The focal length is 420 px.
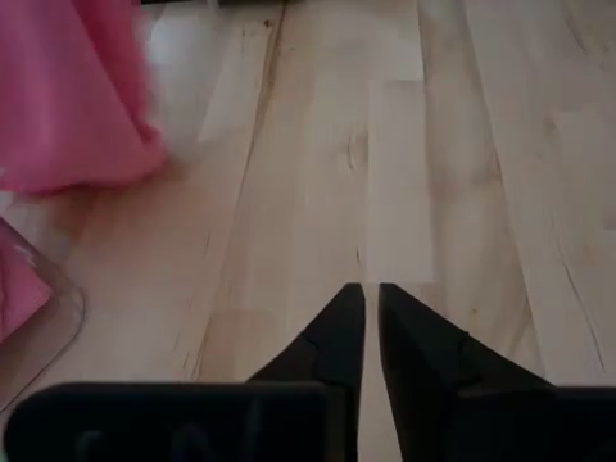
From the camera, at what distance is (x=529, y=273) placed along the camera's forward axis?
0.764 feet

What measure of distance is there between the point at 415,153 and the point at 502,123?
7.2 centimetres

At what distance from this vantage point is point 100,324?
0.259m

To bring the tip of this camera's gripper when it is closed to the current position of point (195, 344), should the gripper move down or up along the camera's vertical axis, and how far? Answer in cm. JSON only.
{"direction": "down", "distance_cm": 4.5}

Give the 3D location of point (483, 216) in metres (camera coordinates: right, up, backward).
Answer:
(0.113, 0.009, -0.260)

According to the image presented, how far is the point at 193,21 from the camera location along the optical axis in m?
0.448

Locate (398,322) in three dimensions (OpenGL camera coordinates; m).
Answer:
(0.018, -0.018, -0.082)

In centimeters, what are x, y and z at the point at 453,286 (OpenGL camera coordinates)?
(8.5, -3.3, -23.6)

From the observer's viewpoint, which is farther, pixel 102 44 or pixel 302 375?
pixel 102 44

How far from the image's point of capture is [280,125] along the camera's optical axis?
336 millimetres

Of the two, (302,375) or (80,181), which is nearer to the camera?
(302,375)

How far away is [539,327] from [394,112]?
191 mm

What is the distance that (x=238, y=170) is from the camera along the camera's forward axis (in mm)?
315

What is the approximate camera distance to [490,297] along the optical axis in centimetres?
22.9

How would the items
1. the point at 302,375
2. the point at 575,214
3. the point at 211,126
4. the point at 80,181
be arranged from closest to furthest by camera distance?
the point at 302,375 → the point at 575,214 → the point at 80,181 → the point at 211,126

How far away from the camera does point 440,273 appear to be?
242 mm

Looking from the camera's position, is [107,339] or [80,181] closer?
[107,339]

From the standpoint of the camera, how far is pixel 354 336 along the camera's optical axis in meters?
0.074

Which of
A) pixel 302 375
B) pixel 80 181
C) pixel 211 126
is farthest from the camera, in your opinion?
pixel 211 126

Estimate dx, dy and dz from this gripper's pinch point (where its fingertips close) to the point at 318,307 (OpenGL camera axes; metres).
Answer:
(-0.012, -0.025, -0.134)

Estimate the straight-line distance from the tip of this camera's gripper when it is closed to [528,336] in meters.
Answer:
0.150

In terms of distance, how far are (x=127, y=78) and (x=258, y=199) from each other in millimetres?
117

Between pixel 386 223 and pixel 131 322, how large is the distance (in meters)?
0.168

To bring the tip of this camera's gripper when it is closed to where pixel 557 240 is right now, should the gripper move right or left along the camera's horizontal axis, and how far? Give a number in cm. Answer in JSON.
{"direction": "right", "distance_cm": 13.4}

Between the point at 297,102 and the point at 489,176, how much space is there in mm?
167

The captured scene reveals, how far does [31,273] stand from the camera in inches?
10.42

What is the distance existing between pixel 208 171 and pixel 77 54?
107mm
